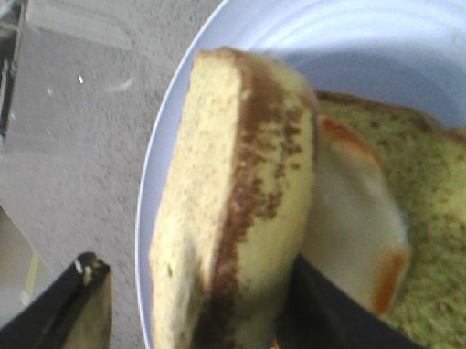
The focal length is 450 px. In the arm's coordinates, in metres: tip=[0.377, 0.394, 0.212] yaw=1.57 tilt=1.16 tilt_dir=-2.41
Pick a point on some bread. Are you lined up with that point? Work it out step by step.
Bread: pixel (238, 194)
Where the gripper would land, going straight down: (188, 283)
Gap right in the picture ≈ 0.032 m
Gap up in the picture ≈ 0.014 m
Picture right, in the arm's axes = (cos(yaw), sin(yaw)) = (cos(1.57), sin(1.57)) = (0.001, 1.000)
Picture up, in the arm's axes = (-sin(yaw), cos(yaw)) = (-1.000, 0.001)
Move = gap right × picture right + gap up × picture up = 0.032 × (0.001, 1.000) + 0.014 × (-1.000, 0.001) = (-0.014, 0.032) m
Goal = tip + move = (0.377, 0.394) + (-0.014, 0.032) = (0.363, 0.426) m
Length of the move = √((-0.014)² + 0.032²) = 0.035 m
Lined up (within 0.02 m)? 0.035 ≥ 0.02, so no
